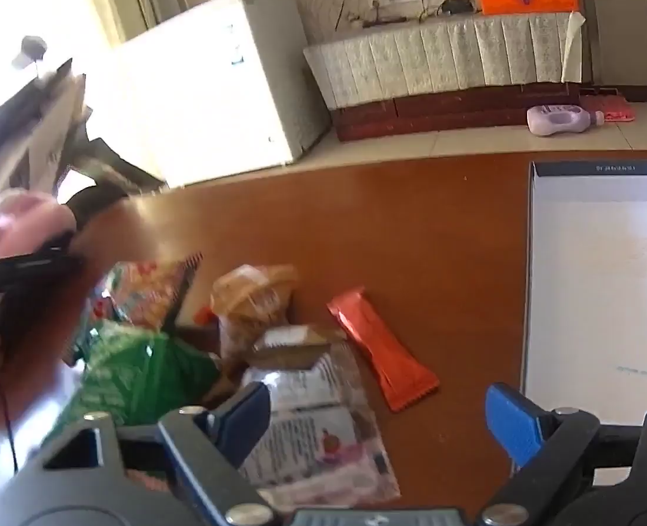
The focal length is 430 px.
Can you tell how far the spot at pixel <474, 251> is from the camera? About 0.35 metres.
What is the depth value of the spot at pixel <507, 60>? About 1.54 metres.
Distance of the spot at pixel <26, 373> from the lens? About 0.42 metres.
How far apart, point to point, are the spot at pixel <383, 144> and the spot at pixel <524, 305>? About 1.78 metres.
